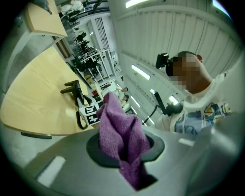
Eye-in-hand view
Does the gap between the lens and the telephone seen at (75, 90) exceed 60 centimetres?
No
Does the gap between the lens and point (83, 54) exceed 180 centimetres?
Yes
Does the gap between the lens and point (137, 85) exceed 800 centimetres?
No
